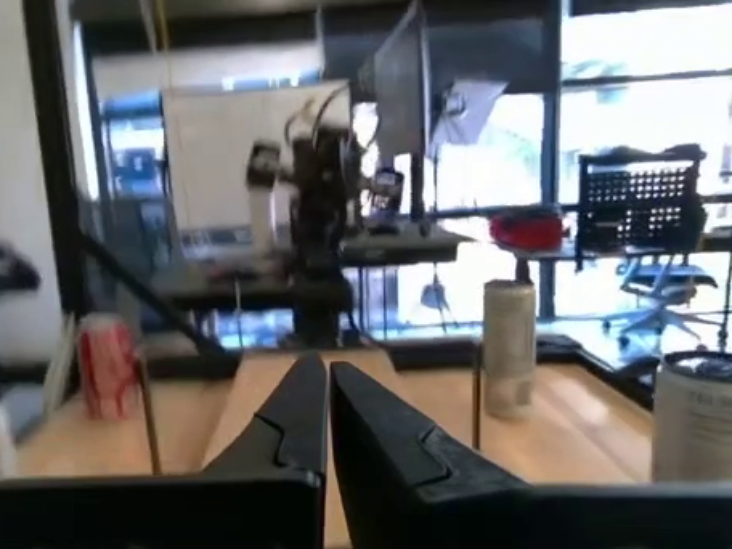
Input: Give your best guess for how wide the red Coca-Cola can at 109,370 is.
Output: 67 millimeters
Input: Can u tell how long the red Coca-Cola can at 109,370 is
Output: 126 millimeters
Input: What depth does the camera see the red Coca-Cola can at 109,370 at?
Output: 644 millimeters
